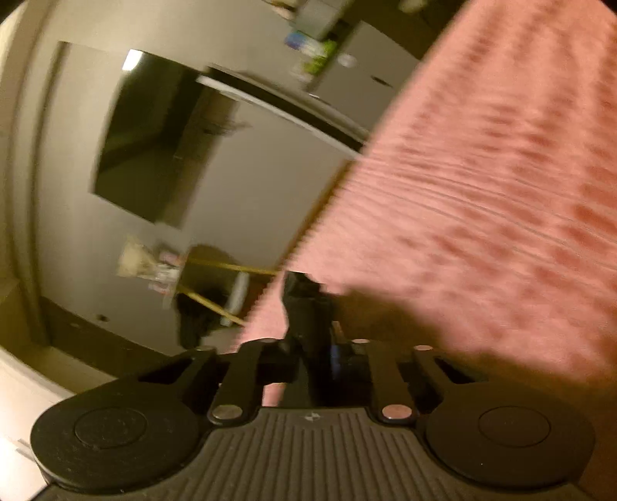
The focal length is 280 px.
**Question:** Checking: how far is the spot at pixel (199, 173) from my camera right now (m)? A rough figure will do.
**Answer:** 1.8m

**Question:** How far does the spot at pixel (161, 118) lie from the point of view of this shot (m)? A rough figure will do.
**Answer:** 1.5m

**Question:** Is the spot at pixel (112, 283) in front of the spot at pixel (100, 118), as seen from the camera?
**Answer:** no

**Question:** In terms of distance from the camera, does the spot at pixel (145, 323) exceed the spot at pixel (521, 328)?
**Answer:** yes

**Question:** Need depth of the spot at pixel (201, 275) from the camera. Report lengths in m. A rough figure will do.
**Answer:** 2.1m

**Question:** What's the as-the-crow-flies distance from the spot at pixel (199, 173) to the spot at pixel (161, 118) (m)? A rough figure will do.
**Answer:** 0.5m

